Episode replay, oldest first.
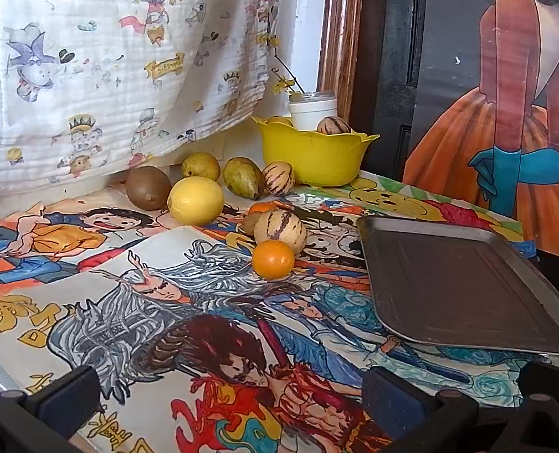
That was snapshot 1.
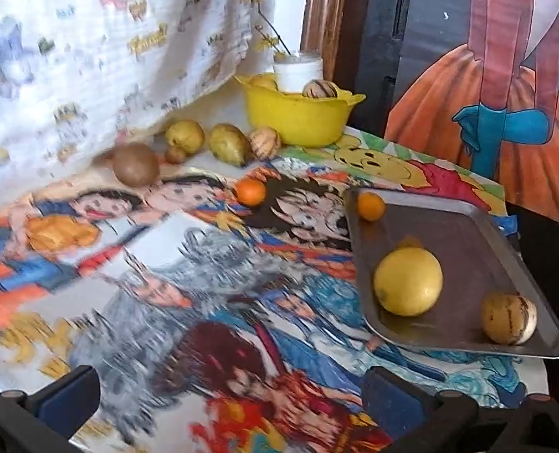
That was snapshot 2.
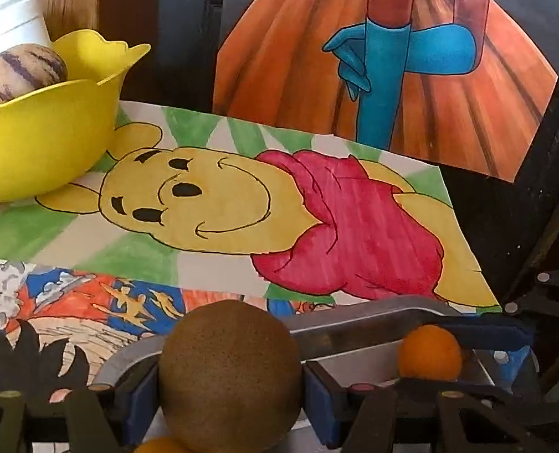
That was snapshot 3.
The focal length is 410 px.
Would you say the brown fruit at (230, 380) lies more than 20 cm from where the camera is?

no

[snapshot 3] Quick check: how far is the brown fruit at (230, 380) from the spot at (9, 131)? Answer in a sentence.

The vector from the brown fruit at (230, 380) to the spot at (9, 131) has a length of 20.2 cm.

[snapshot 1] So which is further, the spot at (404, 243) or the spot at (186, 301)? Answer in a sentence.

Between the spot at (186, 301) and the spot at (404, 243), the one that lies farther from the camera is the spot at (404, 243).

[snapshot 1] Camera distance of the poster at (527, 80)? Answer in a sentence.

The distance from the camera to the poster at (527, 80) is 81.7 cm.

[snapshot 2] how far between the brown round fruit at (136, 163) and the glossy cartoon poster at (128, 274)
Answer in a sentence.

A straight line from the brown round fruit at (136, 163) to the glossy cartoon poster at (128, 274) would be 17.8 cm long.

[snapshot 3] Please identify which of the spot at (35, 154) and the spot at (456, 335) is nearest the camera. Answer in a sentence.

Of the spot at (35, 154) and the spot at (456, 335), the lower depth value goes to the spot at (456, 335).

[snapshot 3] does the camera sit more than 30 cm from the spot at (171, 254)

no

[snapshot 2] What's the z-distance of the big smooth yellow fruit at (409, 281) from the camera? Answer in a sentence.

The scene depth at the big smooth yellow fruit at (409, 281) is 30.7 cm.

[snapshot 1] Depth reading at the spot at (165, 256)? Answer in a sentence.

Along the camera's viewing axis, the spot at (165, 256) is 33.1 cm out.

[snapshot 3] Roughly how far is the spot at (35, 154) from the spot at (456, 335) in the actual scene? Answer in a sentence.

The segment joining the spot at (35, 154) and the spot at (456, 335) has a length of 27.2 cm.

